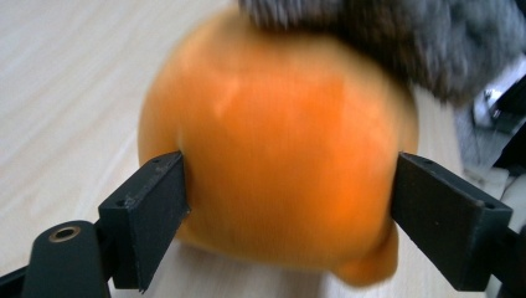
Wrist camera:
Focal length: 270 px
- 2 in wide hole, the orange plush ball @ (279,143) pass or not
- no
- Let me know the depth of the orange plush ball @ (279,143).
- 2.9 in
